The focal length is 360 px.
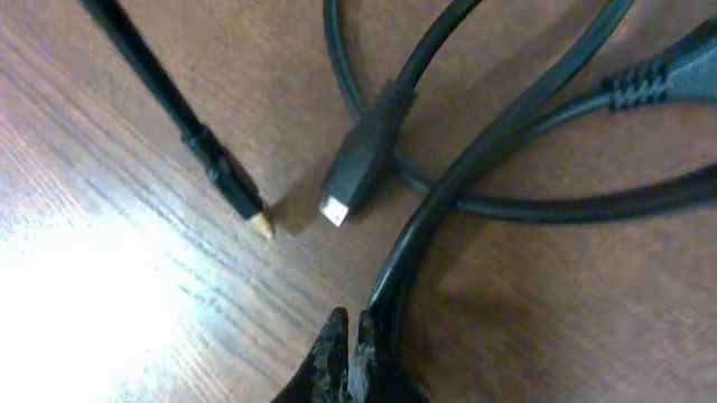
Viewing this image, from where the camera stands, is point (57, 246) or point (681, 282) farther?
point (57, 246)

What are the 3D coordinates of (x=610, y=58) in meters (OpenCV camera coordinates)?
(0.072, -0.040, 0.102)

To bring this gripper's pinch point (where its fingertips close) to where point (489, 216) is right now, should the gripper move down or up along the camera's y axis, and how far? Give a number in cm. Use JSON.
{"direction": "up", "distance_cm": 3.0}

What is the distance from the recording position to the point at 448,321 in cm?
10.2

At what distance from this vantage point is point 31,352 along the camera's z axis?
14.4cm

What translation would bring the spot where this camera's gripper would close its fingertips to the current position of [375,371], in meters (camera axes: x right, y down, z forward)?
(0.004, -0.005, -0.032)

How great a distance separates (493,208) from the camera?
99 millimetres

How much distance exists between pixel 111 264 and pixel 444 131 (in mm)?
134

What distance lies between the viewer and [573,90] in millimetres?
103

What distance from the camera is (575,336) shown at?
9.3cm

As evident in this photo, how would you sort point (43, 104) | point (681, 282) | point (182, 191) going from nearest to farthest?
1. point (681, 282)
2. point (182, 191)
3. point (43, 104)

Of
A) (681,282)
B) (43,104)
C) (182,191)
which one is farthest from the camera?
(43,104)

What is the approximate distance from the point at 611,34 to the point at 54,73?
22.2 centimetres

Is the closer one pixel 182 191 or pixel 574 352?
pixel 574 352

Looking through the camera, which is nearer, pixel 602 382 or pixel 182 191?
pixel 602 382

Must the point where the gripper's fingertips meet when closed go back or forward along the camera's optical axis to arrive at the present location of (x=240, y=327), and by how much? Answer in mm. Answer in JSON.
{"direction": "forward", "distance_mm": 25}

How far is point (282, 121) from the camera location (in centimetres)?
12.9

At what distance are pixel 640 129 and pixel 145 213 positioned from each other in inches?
6.51

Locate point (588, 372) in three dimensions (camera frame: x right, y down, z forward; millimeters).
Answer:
(59, 44, 91)

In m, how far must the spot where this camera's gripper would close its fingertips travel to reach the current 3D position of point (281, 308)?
0.033

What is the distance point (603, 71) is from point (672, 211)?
0.042 metres

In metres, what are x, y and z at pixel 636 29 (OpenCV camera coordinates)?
(0.079, -0.048, 0.102)

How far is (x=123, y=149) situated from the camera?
5.84 inches

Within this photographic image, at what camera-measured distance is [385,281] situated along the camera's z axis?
0.336ft

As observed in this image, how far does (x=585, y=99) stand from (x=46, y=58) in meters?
0.226

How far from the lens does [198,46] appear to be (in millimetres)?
146
